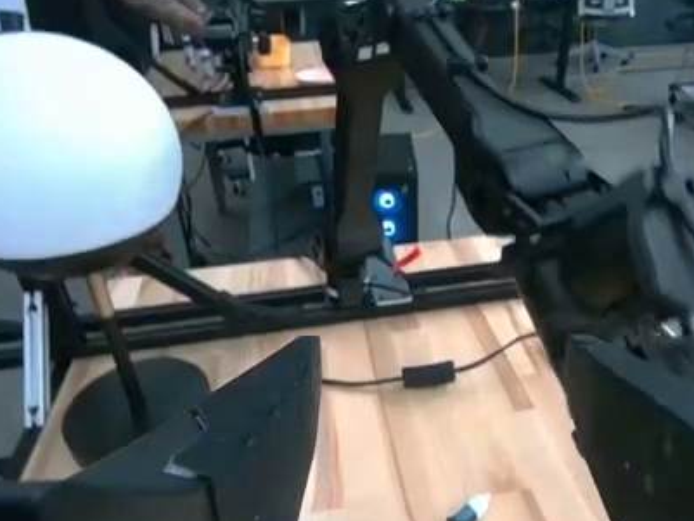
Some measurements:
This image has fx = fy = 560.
When the surface at (x=627, y=154) and the surface at (x=629, y=284) are compared by camera distance, the farther is the surface at (x=627, y=154).
When the surface at (x=224, y=106) and the surface at (x=281, y=192) are compared by camera distance, the farther is the surface at (x=281, y=192).
When the surface at (x=424, y=231) and the surface at (x=61, y=263) are compared by camera distance, the farther is the surface at (x=424, y=231).
The depth of the surface at (x=649, y=414) is 0.08 m.
distance from the surface at (x=627, y=154) to the surface at (x=281, y=192) is roughly 2.20 m
Straight-line distance, the surface at (x=224, y=106) to the surface at (x=61, y=263): 1.30 m.
distance from the surface at (x=649, y=414) to the surface at (x=629, y=284) is roughly 0.21 m
